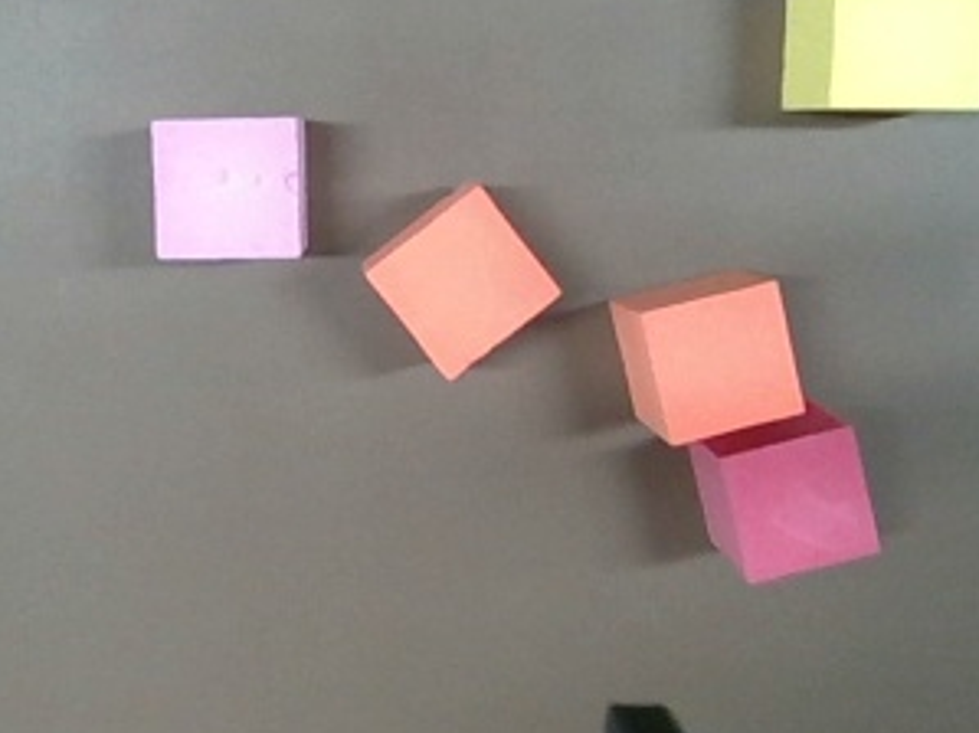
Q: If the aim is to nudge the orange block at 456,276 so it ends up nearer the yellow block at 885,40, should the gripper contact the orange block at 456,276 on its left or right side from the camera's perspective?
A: left
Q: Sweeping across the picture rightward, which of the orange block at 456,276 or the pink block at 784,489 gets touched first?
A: the orange block
